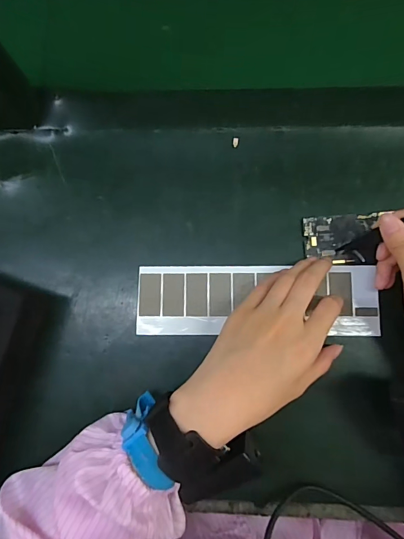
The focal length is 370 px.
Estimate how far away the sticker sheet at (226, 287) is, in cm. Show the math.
Opposite edges: (136, 301), (379, 301)
Physical span: about 22.4 cm
Span in pixels = 379 - 136 = 243 px
Depth = focal length * physical span / span in pixels = 370 * 22.4 / 243 = 34.1 cm
